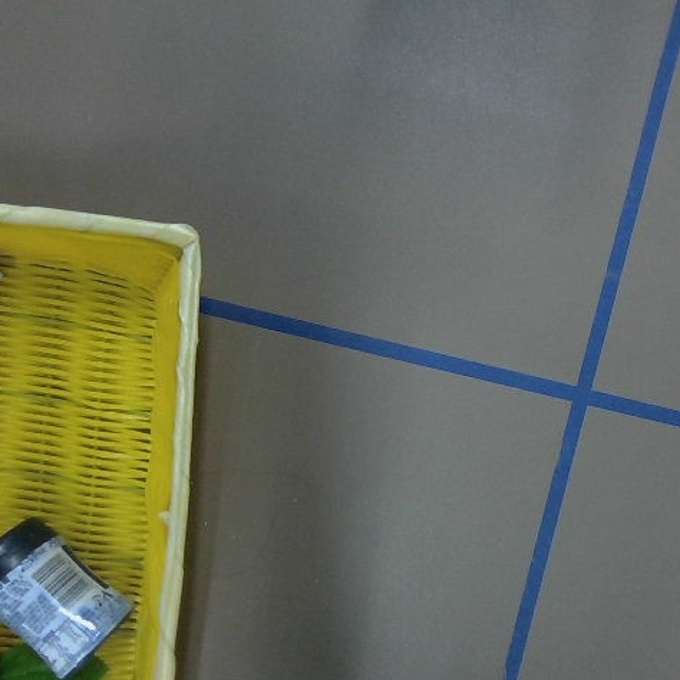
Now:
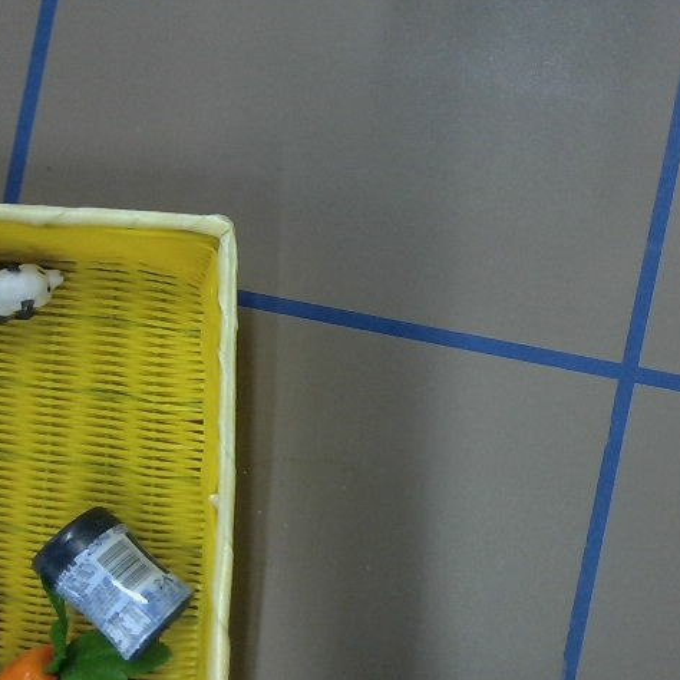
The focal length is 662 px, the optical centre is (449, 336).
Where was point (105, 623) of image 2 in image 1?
[39, 641]
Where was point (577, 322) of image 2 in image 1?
[535, 344]
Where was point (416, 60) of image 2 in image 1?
[390, 71]
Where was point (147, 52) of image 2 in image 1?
[102, 35]
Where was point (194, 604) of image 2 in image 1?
[133, 617]
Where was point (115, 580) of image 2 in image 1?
[51, 597]
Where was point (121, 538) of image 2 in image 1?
[57, 552]
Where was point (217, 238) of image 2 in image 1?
[180, 249]
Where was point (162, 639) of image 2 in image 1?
[98, 653]
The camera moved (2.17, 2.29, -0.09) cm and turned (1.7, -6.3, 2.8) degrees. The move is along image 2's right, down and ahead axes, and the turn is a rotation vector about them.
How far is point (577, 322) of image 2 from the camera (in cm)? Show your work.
In image 1: (535, 344)
Lens distortion: small
With the camera's turn undone = (535, 344) rotated by (-1.7, 6.3, -2.8) degrees = (611, 358)
Parallax in y = 358 - 322 = 36 px
Pixels from centre = 358 - 336 = 22 px
Depth = (focal length · move down - pixels from centre · move ahead) / parallax = (662 · 2.29 - 22 · (-0.09)) / 36 = (1515.98 - (-1.98)) / 36 = 1517.96 / 36 = 42.2 cm
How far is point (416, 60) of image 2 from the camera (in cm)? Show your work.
In image 1: (390, 71)
Lens distortion: small
With the camera's turn undone = (390, 71) rotated by (-1.7, 6.3, -2.8) degrees = (451, 96)
Parallax in y = 96 - 60 = 36 px
Pixels from centre = 96 - 336 = -240 px
Depth = (focal length · move down - pixels from centre · move ahead) / parallax = (662 · 2.29 - (-240) · (-0.09)) / 36 = (1515.98 - 21.6) / 36 = 1494.38 / 36 = 41.5 cm
